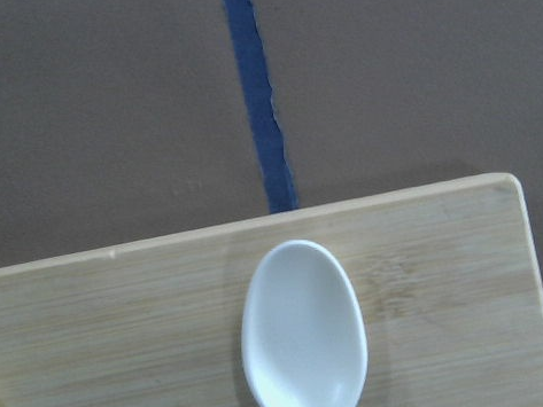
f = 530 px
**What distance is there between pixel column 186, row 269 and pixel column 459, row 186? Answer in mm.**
My estimate is 83mm.

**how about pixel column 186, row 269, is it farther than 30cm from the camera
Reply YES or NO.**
NO

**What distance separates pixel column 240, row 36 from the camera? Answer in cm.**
16.9cm or so.

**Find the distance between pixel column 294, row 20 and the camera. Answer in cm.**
Looks like 16.9cm.

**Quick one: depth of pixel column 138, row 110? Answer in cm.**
Roughly 16.9cm.

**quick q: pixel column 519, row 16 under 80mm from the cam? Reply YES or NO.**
NO

